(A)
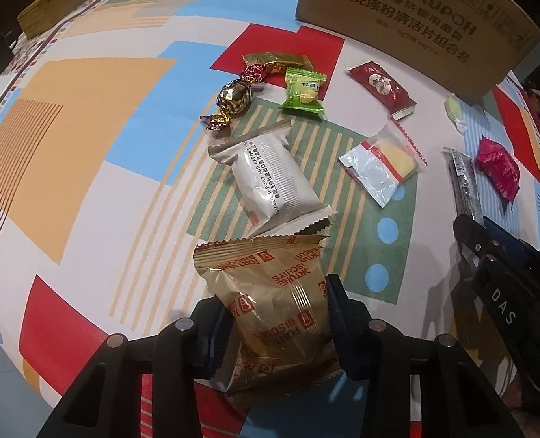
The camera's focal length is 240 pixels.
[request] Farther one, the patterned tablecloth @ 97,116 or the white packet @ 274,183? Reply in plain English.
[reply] The patterned tablecloth is the more distant one.
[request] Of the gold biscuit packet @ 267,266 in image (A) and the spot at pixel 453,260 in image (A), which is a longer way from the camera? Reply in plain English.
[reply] That would be the spot at pixel 453,260 in image (A).
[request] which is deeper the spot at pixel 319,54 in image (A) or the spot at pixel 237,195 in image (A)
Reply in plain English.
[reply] The spot at pixel 319,54 in image (A) lies farther out.
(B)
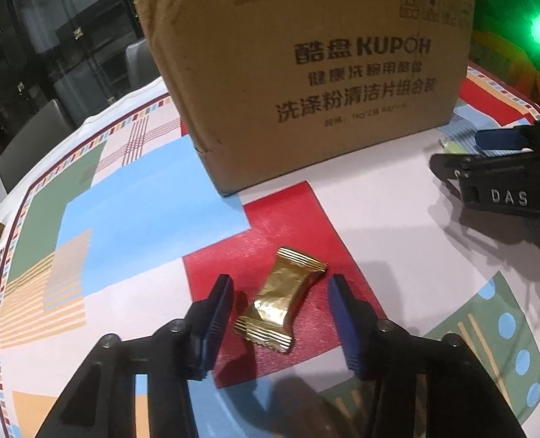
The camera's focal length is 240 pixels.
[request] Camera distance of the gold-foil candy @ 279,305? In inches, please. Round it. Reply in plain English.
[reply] About 5 inches.
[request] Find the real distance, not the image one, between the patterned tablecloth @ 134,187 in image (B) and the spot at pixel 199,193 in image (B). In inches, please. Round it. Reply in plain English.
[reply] About 3 inches apart.
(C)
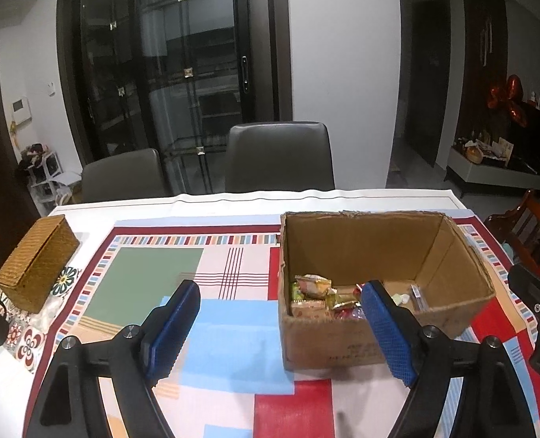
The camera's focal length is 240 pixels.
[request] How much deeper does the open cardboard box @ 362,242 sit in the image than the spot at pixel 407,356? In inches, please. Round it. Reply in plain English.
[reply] Depth difference is 10 inches.
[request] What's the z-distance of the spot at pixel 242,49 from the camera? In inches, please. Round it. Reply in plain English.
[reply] The depth is 42 inches.
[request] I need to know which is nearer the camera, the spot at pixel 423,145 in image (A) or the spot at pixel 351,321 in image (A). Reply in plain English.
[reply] It looks like the spot at pixel 351,321 in image (A) is nearer.
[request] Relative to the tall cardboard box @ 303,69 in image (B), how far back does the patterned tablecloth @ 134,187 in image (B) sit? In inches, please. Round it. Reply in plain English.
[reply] Around 4 inches, I think.
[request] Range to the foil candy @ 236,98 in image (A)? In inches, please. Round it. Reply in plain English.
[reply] The camera is 6 inches from the foil candy @ 236,98 in image (A).
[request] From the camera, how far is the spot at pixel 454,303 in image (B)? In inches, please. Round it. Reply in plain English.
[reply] The spot at pixel 454,303 in image (B) sits about 4 inches away.
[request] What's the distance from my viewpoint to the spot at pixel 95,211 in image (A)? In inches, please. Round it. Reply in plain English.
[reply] 5 inches from the camera.
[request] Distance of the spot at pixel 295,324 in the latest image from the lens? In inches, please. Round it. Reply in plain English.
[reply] It's 7 inches away.
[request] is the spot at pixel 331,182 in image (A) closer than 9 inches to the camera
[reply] yep
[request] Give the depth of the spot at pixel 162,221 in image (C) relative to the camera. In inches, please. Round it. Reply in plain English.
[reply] Looks like 23 inches.
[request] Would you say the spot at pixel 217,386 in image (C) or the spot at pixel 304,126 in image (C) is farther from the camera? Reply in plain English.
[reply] The spot at pixel 304,126 in image (C), I'd say.
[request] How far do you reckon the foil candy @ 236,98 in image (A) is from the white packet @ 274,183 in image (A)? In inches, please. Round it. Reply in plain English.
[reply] ~3 inches
